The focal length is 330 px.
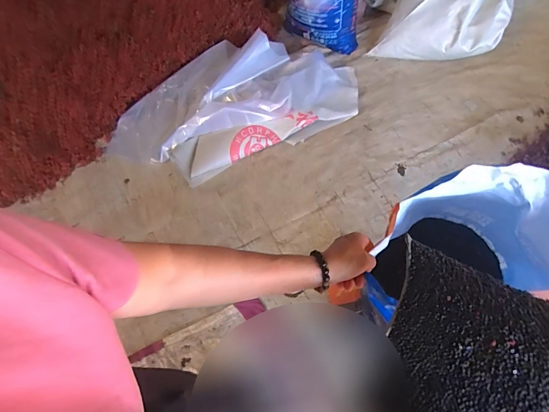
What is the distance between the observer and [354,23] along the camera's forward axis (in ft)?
5.392

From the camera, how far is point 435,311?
380 millimetres

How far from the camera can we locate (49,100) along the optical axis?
1.588 metres

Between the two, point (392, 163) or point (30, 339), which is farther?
point (392, 163)

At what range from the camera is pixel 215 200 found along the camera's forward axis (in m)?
1.455

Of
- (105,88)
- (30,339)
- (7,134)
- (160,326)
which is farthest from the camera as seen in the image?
(105,88)

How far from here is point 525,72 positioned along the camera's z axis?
1539mm

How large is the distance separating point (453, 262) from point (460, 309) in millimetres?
71

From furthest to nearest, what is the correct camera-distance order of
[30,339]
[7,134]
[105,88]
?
1. [105,88]
2. [7,134]
3. [30,339]

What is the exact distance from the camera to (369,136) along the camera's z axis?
153.9cm

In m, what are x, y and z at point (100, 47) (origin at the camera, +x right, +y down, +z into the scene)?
(-0.824, -0.749, 1.612)

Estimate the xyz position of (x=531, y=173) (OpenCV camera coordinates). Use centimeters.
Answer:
(43.2, -5.5, 55.3)

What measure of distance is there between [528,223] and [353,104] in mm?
1065

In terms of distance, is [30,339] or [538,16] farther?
[538,16]

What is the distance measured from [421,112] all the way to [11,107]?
1867mm

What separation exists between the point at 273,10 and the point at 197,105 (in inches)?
29.59

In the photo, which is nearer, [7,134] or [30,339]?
[30,339]

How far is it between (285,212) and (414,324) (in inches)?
40.73

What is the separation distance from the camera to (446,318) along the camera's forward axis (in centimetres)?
37.4

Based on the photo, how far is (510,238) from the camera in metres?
0.734

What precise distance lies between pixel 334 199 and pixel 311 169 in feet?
0.694

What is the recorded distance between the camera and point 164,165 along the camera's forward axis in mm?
1520

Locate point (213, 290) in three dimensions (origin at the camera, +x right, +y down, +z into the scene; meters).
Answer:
(-0.076, 0.105, 0.417)
